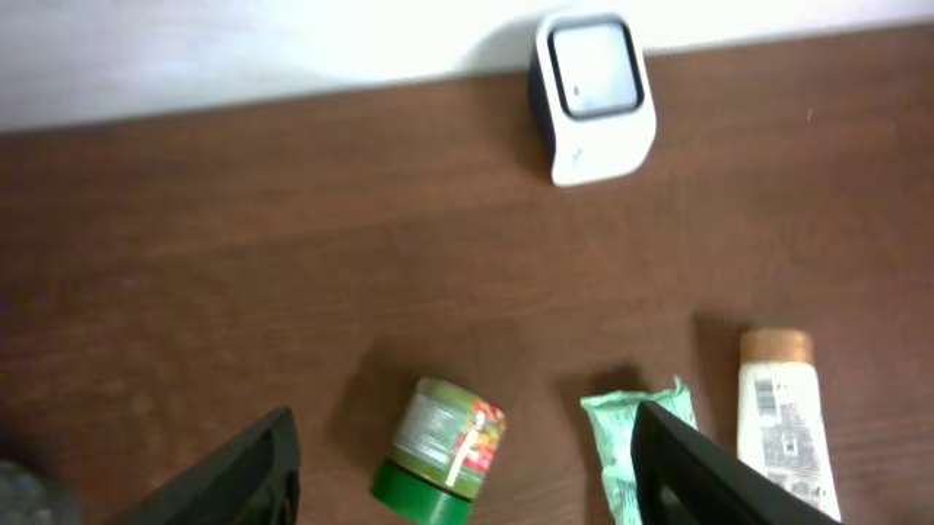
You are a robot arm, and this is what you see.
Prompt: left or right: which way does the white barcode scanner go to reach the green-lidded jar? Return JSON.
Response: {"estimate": "left"}

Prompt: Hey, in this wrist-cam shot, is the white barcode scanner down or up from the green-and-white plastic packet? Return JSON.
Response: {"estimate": "up"}

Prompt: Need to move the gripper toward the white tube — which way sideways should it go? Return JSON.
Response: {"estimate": "right"}

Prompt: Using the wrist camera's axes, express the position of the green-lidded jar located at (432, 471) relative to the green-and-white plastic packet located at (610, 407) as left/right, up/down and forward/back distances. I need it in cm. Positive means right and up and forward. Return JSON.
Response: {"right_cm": -12.4, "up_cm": -2.4, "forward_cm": -4.9}

